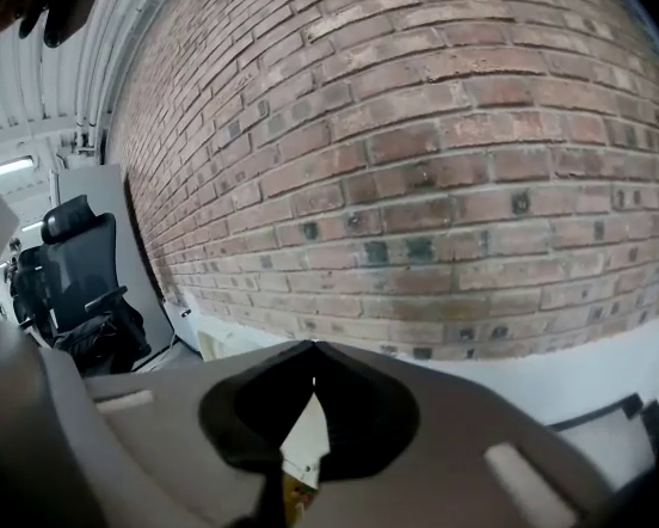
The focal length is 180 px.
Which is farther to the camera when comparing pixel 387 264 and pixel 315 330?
pixel 315 330

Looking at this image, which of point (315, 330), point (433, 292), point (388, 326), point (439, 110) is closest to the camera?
point (439, 110)

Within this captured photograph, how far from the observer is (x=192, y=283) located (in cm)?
72.5

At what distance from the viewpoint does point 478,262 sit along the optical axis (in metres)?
0.263

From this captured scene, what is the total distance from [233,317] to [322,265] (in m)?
0.500

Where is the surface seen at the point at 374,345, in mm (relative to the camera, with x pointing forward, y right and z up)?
(414, 109, -198)

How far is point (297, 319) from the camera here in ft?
1.601

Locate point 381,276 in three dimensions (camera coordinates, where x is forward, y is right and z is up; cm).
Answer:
(34.4, 10.1, -2.5)

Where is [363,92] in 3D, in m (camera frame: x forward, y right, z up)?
(0.228, 0.063, 0.286)

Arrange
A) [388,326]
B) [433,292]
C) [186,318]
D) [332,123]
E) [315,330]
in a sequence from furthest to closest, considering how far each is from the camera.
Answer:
1. [186,318]
2. [315,330]
3. [388,326]
4. [433,292]
5. [332,123]

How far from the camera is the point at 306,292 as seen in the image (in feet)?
1.436

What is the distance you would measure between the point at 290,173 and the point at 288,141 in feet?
0.221

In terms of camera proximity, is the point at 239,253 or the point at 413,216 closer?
the point at 413,216

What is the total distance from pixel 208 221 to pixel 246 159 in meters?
0.268

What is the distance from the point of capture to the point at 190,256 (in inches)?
25.28

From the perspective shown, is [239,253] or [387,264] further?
[239,253]

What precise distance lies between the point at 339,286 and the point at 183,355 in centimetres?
137.8

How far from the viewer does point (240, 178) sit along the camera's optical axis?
1.281 ft

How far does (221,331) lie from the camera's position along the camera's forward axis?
756mm

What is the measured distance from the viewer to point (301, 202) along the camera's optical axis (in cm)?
35.2

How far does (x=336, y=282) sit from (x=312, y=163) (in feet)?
0.822

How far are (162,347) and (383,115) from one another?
6.150 feet

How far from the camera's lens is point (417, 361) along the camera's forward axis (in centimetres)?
38.1
